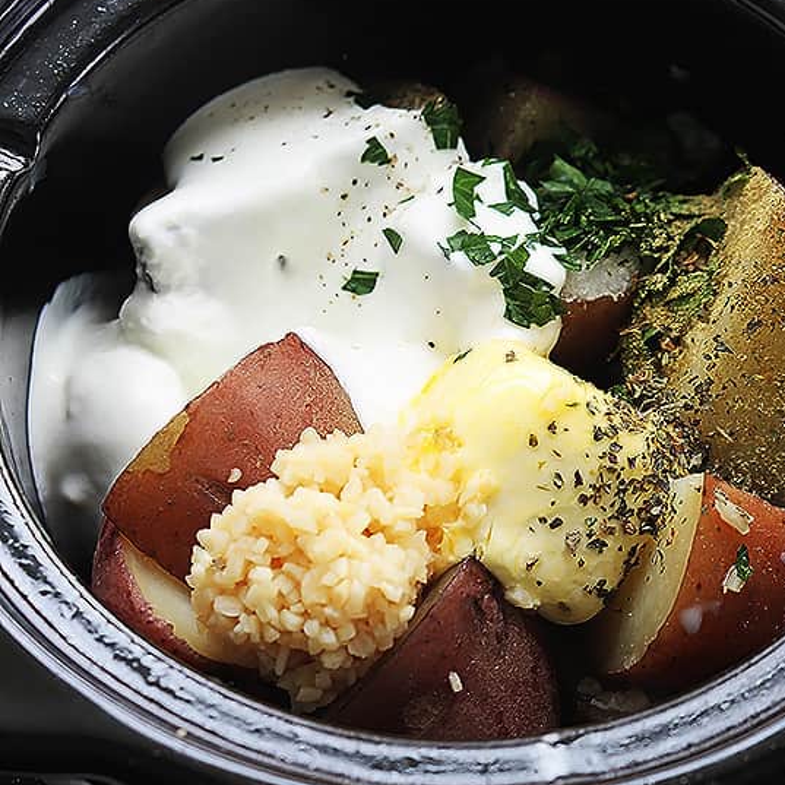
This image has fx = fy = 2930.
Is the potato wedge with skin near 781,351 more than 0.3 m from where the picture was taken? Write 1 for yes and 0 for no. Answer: 1
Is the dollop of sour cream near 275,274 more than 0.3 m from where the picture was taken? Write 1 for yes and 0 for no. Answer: 1
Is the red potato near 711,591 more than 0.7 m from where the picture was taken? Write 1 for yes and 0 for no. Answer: 0
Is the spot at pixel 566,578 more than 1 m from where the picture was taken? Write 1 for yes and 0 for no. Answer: 0
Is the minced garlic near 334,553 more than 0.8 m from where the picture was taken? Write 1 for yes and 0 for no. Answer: 0
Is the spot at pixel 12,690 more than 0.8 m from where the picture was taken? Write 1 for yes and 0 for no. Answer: 0
